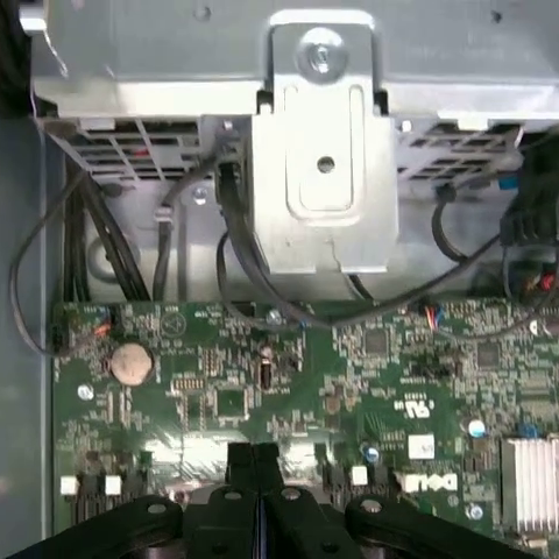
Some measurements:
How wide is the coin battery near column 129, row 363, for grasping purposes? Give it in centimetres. 2.1 centimetres
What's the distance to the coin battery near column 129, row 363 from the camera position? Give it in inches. 8.8 inches
